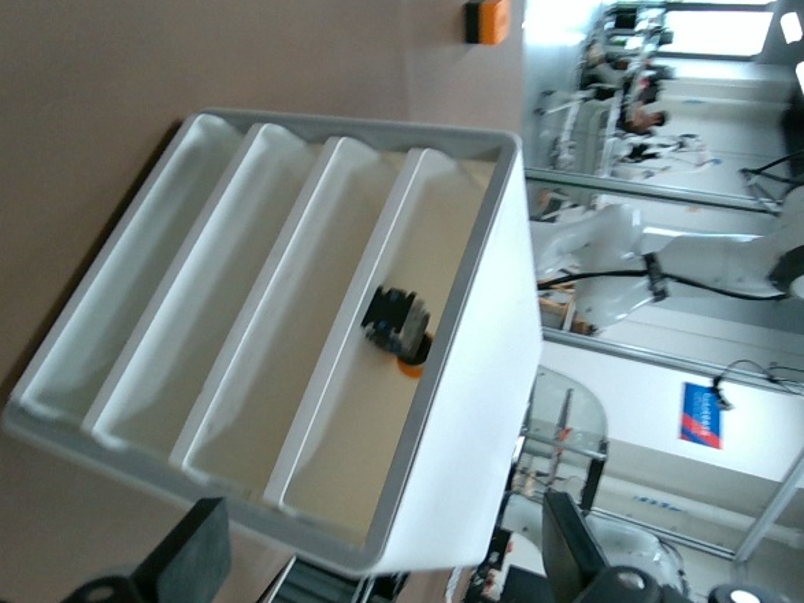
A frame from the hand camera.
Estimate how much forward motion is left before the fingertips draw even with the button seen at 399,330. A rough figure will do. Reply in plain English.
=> Approximately 180mm.
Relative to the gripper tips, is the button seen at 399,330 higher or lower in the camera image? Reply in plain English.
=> The button seen at 399,330 is higher in the camera image.
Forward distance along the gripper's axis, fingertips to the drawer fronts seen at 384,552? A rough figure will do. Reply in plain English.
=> It's 84mm.
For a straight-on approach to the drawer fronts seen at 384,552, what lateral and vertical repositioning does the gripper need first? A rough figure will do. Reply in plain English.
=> Shift 8mm left and 64mm down.
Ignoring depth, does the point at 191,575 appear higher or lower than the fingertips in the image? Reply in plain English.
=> In the image, the point at 191,575 appears lower than the fingertips.
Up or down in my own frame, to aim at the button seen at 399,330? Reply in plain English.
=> Head up to aim at the button seen at 399,330.
